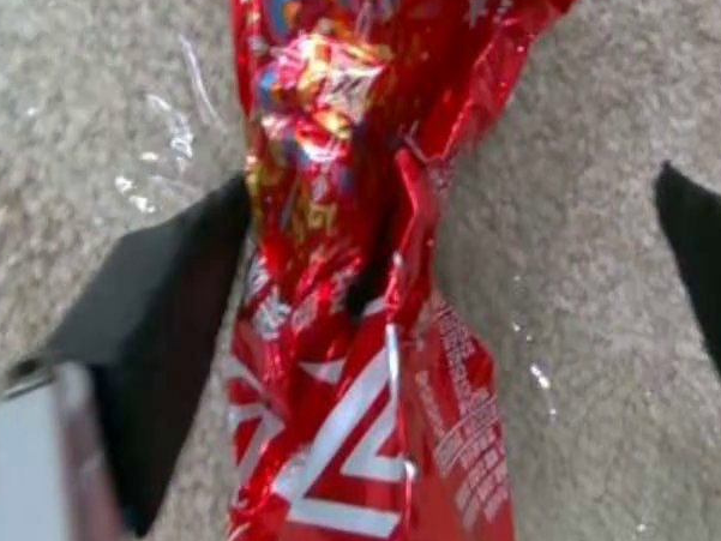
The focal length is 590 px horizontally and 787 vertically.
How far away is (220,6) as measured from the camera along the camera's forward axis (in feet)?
0.414

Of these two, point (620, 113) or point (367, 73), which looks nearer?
point (367, 73)

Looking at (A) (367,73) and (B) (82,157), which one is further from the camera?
(B) (82,157)

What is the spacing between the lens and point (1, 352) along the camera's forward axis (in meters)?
0.133

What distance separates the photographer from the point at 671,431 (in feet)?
0.517

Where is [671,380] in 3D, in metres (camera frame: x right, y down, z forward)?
(0.085, 0.023, 0.155)

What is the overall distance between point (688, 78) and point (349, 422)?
0.111 meters

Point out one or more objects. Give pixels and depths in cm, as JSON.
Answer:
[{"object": "can", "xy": [364, 76], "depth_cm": 10.1}]

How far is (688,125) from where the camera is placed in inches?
5.67

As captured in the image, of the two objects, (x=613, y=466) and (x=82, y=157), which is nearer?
(x=82, y=157)

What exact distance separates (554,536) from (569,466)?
1.5 centimetres

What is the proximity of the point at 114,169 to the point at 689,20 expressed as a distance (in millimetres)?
141

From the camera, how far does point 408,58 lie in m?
0.102

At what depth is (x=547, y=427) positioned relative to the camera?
152 millimetres

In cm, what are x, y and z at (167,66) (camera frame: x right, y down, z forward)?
(-4.1, -3.3, 12.7)

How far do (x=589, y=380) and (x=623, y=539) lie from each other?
3.8 cm

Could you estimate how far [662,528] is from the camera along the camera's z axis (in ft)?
0.532

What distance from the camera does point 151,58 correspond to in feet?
0.414
